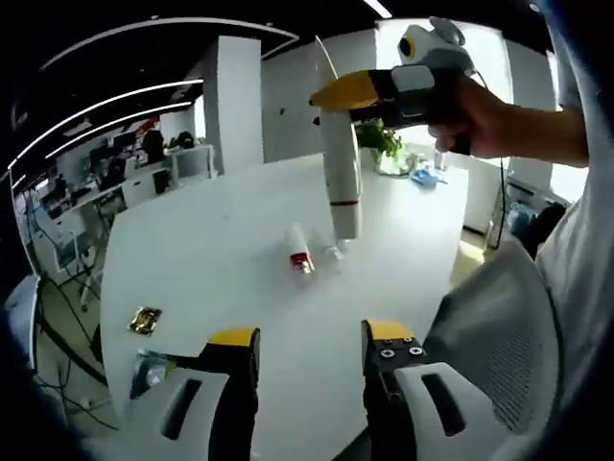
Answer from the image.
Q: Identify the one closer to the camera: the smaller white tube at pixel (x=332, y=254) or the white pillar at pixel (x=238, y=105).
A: That would be the smaller white tube.
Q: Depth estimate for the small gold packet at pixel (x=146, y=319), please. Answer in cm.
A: The camera is 24.5 centimetres from the small gold packet at pixel (x=146, y=319).
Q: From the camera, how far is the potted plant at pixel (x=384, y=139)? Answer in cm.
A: The potted plant at pixel (x=384, y=139) sits about 102.2 centimetres away.
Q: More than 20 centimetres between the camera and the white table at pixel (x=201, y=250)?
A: yes
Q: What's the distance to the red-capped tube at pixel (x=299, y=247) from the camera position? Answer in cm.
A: About 37.4 centimetres from the camera.
